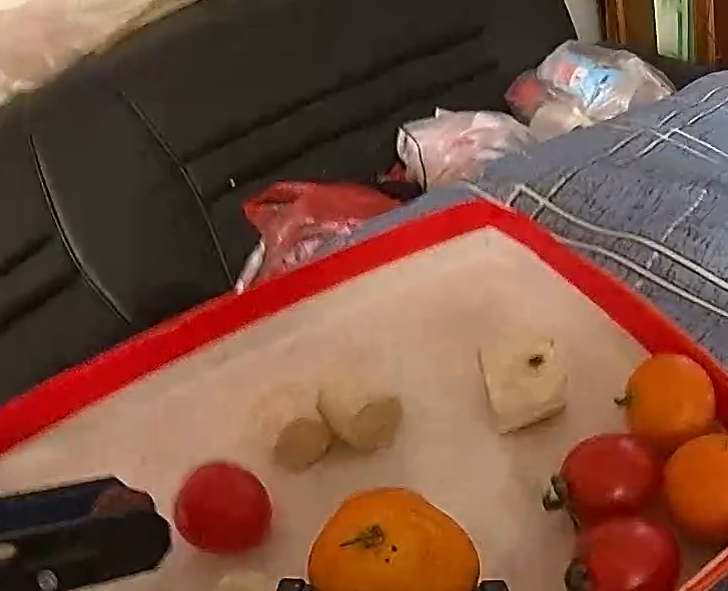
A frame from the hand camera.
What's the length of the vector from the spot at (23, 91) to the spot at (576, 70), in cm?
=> roughly 88.3cm
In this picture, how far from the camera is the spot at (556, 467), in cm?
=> It's roughly 19.9cm from the lens.
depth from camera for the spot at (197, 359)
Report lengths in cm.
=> The spot at (197, 359) sits about 27.3cm away.
